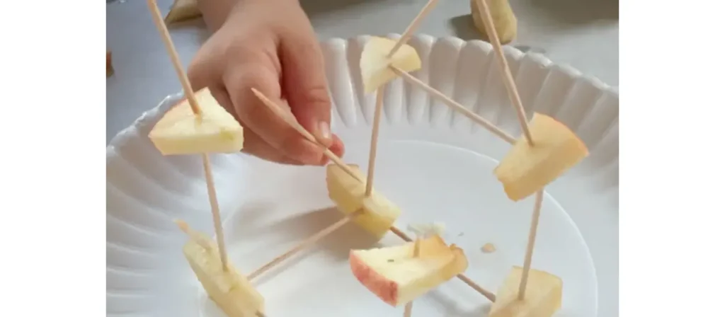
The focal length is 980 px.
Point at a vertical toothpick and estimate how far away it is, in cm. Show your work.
Position in the image: (373, 140)
Edges: (367, 195), (381, 87)
Apparent size = √((381 - 367)² + (195 - 87)²) = 109 px
Physical size ≈ 4.6 cm
Depth = focal length × physical size / apparent size = 980 × 4.6 / 109 = 41.4 cm
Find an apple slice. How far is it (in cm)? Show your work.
Position in the image: (408, 268)
Edges: (355, 276), (466, 260)
Apparent size = √((466 - 355)² + (276 - 260)²) = 112 px
Physical size ≈ 4.0 cm
Depth = focal length × physical size / apparent size = 980 × 4.0 / 112 = 35.0 cm
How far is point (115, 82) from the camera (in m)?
0.524
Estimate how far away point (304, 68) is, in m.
0.465
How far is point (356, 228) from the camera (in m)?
0.438
